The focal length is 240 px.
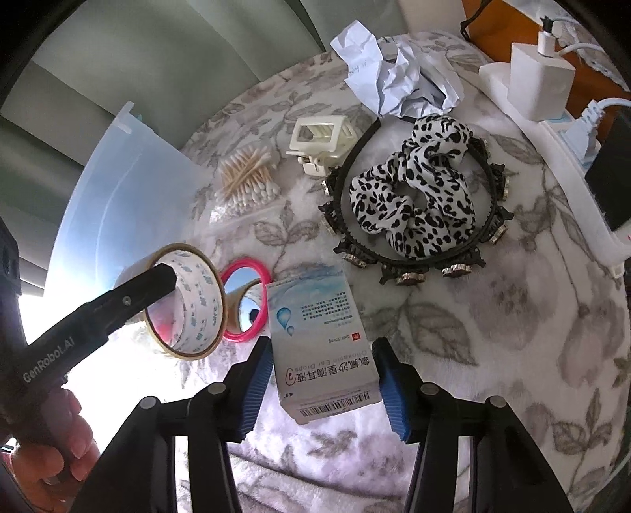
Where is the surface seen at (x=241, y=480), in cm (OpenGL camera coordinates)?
(-5.8, -15.1, -12.7)

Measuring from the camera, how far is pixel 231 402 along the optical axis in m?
0.073

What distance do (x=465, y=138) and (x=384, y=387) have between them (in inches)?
4.89

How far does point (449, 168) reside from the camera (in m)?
0.099

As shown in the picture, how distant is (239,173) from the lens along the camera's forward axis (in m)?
0.212

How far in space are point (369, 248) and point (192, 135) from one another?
456mm

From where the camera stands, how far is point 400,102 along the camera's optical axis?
130 mm

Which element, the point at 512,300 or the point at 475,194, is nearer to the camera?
the point at 512,300

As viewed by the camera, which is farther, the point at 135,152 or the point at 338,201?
the point at 135,152

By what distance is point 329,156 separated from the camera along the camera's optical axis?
0.570 feet

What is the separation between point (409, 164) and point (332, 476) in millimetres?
197

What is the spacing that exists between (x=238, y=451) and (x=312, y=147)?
10.41 inches

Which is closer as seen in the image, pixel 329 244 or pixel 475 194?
pixel 475 194

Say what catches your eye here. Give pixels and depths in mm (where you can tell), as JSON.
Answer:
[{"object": "leopard scrunchie", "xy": [414, 190]}, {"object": "pink mirror", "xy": [247, 304]}, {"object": "black headband", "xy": [489, 237], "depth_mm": 109}]

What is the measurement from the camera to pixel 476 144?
12.2 cm

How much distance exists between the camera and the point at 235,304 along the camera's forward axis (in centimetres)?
20.0

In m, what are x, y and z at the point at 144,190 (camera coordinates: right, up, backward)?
(-0.208, 0.104, -0.217)

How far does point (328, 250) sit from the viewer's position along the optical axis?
168 millimetres
